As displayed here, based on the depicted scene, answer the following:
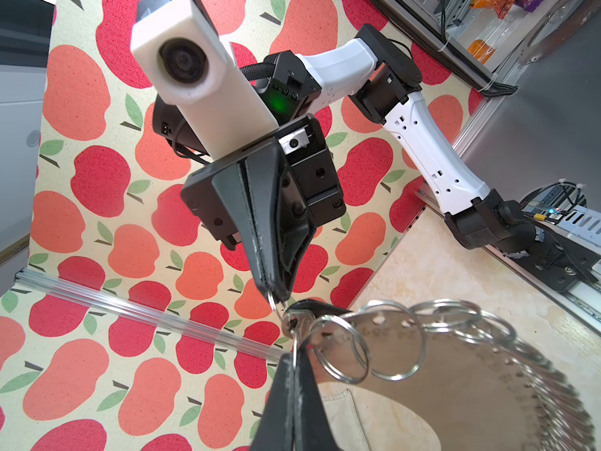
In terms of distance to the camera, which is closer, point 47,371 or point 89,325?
point 47,371

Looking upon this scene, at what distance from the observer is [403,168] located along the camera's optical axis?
0.72 meters

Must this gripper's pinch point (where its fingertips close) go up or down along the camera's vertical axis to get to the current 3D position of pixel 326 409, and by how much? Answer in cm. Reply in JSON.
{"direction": "down", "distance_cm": 39.5}

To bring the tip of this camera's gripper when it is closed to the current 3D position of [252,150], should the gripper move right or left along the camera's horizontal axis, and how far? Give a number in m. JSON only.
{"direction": "left", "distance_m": 0.026}

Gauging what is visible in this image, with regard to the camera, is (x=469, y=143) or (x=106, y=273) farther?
(x=106, y=273)

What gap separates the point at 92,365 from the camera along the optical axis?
670 millimetres

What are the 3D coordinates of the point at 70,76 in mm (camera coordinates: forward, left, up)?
(536, 510, 308)

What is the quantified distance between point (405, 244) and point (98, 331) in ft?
3.05

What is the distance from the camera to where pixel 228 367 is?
0.86m

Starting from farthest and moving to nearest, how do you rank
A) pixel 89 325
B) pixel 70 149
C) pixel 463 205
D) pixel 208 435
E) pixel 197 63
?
pixel 89 325
pixel 208 435
pixel 70 149
pixel 463 205
pixel 197 63

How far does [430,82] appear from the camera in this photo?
2.081 feet

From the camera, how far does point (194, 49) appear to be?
111 millimetres

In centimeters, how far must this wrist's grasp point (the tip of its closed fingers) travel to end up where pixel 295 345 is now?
1.2

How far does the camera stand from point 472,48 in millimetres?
681

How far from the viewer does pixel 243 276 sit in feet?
2.69

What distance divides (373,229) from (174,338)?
73.3 cm

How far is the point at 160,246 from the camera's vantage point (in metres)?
0.74

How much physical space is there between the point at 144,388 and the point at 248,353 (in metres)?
0.34

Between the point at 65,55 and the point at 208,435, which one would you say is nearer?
the point at 65,55

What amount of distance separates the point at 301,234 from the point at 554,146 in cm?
57.7

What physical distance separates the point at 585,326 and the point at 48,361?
108.6 cm

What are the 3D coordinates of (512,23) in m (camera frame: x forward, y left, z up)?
(0.615, -0.510, 0.457)

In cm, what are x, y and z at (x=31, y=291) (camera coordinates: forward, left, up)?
(72.0, 79.1, -18.1)

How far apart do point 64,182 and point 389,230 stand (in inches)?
35.94

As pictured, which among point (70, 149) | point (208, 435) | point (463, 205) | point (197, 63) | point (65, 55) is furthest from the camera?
point (208, 435)

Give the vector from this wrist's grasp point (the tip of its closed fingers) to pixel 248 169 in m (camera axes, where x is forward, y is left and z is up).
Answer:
(0.051, 0.027, 0.080)

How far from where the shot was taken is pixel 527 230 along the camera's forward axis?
0.42 metres
